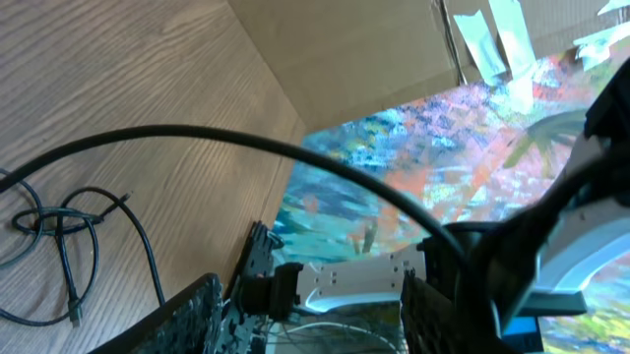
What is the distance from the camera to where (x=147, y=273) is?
17.48 inches

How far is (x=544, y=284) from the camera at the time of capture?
28.2cm

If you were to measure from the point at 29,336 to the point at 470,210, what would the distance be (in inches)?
45.42

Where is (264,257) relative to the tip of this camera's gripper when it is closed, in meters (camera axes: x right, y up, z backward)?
(-0.101, -0.124, -0.537)

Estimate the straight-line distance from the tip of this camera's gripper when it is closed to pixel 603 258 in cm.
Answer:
25.9

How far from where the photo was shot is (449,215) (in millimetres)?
1155

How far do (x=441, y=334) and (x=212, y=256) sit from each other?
53.3 cm

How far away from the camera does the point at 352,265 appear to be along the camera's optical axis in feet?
1.409

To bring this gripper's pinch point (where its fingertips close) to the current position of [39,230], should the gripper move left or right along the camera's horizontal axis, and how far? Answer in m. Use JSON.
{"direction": "left", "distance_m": 0.301}

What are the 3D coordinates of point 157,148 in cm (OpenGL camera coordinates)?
(-25.0, 4.5, -50.2)

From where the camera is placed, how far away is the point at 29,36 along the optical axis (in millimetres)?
380

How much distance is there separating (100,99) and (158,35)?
0.596 feet

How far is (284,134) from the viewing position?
2.788 ft

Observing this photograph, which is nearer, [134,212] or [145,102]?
[134,212]

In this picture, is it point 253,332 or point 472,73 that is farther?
point 472,73

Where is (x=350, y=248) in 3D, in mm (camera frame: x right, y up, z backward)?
(154, -314, -1420)

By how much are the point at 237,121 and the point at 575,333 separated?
1576mm

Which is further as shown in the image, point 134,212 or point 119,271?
point 134,212

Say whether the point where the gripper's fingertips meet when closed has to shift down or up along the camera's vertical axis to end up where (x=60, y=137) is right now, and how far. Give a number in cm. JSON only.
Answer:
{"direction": "up", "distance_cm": 8.3}

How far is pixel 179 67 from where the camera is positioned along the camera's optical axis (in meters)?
0.578

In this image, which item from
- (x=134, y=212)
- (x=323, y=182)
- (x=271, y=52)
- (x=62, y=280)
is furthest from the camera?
(x=323, y=182)

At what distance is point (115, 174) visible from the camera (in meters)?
0.435

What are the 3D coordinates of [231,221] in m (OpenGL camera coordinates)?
(-0.161, -0.084, -0.611)

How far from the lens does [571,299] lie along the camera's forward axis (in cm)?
29.1

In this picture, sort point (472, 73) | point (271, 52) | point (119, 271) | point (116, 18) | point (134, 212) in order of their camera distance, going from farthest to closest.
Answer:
point (271, 52) > point (472, 73) > point (116, 18) > point (134, 212) > point (119, 271)

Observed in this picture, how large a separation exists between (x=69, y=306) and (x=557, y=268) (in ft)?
1.606

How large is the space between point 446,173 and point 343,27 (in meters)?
0.564
